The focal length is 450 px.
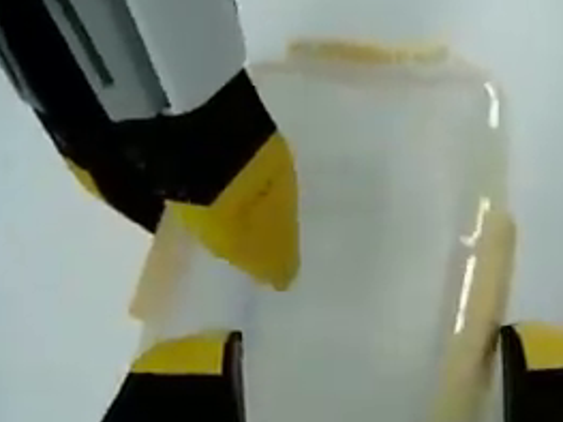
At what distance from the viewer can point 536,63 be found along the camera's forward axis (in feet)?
0.648

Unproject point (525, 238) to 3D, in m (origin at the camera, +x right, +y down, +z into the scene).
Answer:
(0.103, 0.015, 0.176)

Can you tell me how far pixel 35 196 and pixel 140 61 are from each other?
31.6cm

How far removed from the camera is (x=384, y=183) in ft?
0.701

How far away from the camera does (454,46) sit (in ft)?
0.726

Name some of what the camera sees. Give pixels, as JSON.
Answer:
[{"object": "clear plastic container", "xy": [373, 249]}]

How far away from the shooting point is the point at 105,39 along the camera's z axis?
69 mm

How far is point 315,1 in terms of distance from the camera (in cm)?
27.5

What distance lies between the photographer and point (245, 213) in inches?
3.98

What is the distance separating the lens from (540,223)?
0.575 ft

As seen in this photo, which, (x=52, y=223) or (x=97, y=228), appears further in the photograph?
(x=52, y=223)

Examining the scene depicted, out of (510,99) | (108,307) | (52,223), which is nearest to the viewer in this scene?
(510,99)

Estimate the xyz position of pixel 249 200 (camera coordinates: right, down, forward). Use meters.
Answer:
(-0.007, -0.002, 0.100)

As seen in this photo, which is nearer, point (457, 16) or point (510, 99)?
point (510, 99)

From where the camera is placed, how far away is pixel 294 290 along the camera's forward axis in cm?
21.6

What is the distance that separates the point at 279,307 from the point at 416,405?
0.256ft

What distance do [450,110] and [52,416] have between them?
0.312 meters
